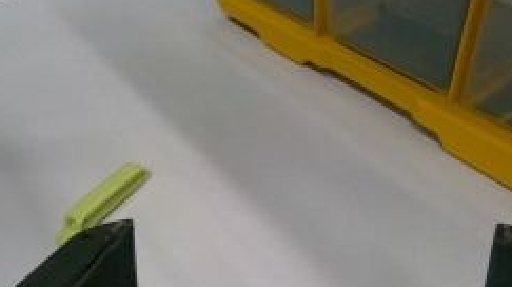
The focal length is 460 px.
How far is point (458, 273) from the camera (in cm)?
21.6
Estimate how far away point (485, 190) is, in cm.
25.1
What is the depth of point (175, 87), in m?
0.35
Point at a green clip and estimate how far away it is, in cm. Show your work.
Location: (102, 203)
Endpoints: (55, 238), (144, 167)
Span in the image = sqrt((144 - 55)^2 + (238 - 167)^2) = 114 px
Physical span ≈ 6.4 cm
Distance = focal length * physical span / span in the image = 460 * 6.4 / 114 = 25.8 cm
